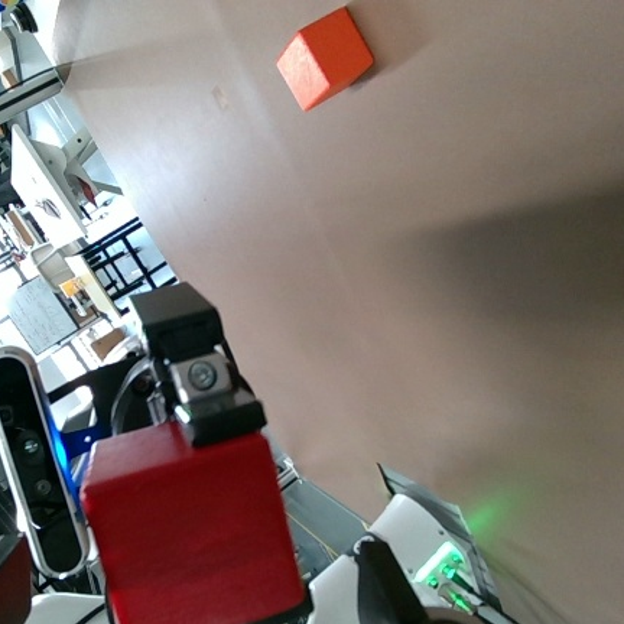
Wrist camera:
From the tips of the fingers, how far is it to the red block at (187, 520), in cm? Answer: 2.5
